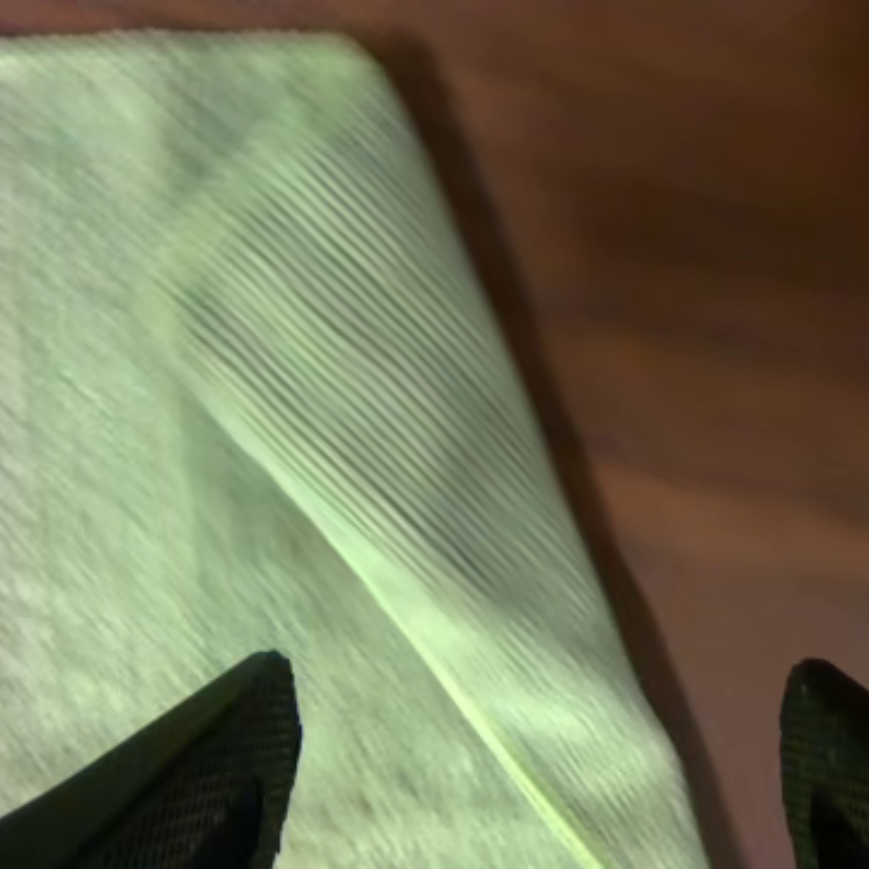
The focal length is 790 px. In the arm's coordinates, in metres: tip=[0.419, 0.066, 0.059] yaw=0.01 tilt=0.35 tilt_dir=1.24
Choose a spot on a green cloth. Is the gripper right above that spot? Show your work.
Green cloth: pixel (158, 450)
Spot straight below the gripper: (494, 566)
Offset right in the picture ≈ -0.066 m
Offset up in the picture ≈ 0.025 m
Picture right, in the arm's axes = (cos(yaw), sin(yaw)) = (cos(0.01), sin(0.01)) = (1.000, 0.010)
Picture up, in the arm's axes = (-sin(yaw), cos(yaw)) = (-0.010, 1.000)
Move = offset right × picture right + offset up × picture up = -0.066 × (1.000, 0.010) + 0.025 × (-0.010, 1.000) = (-0.066, 0.024) m
Target = tip + move = (0.419, 0.066) + (-0.066, 0.024) = (0.353, 0.090) m
Distance to move = √((-0.066)² + 0.024²) = 0.070 m
Lined up (within 0.02 m)? 0.070 ≥ 0.02, so no
